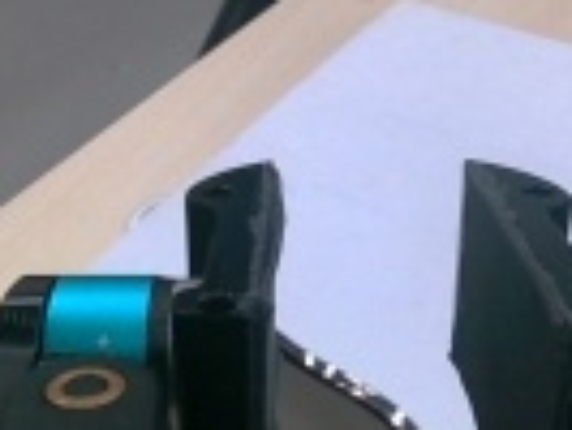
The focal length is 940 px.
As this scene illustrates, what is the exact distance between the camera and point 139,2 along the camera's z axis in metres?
1.918

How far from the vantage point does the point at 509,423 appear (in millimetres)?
94

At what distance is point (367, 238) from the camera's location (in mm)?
403

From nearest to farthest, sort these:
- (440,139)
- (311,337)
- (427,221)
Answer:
(311,337)
(427,221)
(440,139)

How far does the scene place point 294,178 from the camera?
43.3 centimetres

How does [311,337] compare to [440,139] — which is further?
[440,139]

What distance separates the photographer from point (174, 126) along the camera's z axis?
0.493m

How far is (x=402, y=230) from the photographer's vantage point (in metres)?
0.408

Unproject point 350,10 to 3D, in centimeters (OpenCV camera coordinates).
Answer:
(4.1, -13.0, 59.9)

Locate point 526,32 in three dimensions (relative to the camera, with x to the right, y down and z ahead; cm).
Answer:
(14.1, -10.7, 54.8)

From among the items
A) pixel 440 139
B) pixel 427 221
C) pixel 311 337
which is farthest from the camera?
pixel 440 139

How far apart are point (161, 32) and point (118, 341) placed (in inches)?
70.45

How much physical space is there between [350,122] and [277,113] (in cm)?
3.7

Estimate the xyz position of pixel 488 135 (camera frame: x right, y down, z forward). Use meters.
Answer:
(0.101, -0.040, 0.467)

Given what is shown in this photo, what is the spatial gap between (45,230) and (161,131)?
0.308ft

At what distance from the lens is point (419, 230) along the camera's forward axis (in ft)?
1.341

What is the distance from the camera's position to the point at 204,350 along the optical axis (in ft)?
0.272

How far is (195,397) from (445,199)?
0.352 metres

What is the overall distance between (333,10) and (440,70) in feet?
0.372

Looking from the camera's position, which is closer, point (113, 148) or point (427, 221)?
point (427, 221)

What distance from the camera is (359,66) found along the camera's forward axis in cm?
51.6

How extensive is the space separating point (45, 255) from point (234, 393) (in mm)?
339
